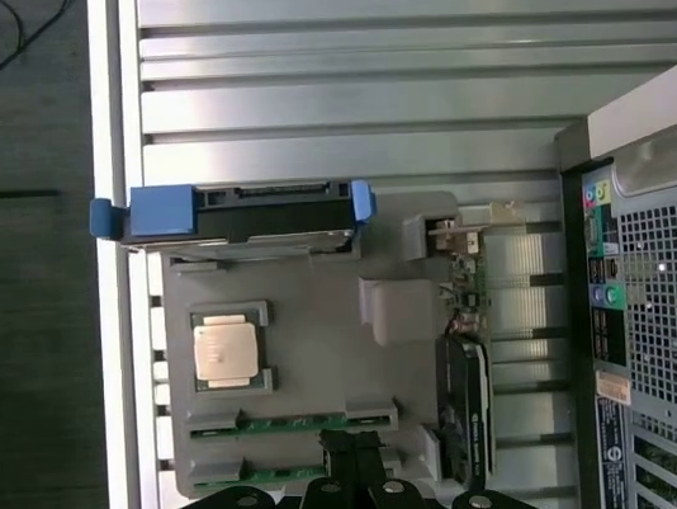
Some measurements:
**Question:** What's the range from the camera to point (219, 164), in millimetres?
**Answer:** About 368 mm

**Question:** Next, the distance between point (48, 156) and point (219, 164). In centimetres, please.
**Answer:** About 104.6 cm

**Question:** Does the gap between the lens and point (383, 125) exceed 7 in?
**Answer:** Yep

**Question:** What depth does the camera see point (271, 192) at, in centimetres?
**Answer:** About 21.5 cm

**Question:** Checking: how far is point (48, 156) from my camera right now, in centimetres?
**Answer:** About 119.4 cm

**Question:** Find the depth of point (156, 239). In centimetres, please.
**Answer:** About 20.9 cm

